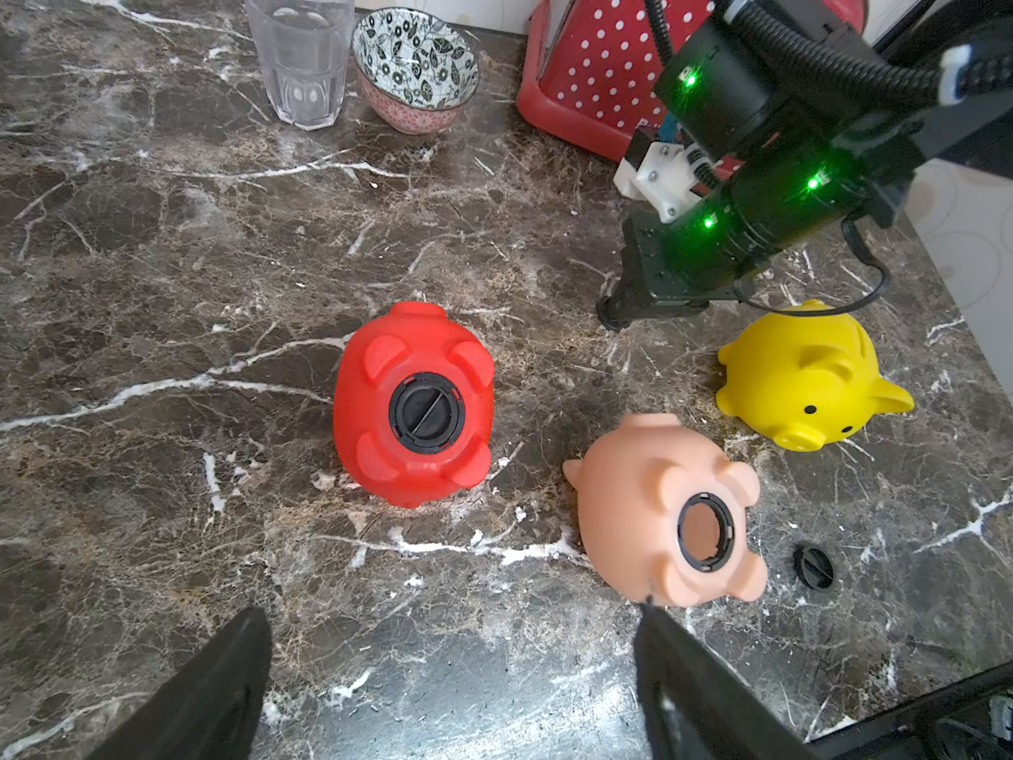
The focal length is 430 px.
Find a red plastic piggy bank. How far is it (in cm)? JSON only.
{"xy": [412, 407], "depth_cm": 24.7}
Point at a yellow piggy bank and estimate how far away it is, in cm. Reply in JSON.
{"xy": [807, 391], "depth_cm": 33.8}
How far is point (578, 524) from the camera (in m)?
0.347
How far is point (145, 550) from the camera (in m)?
0.272
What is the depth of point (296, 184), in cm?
38.5
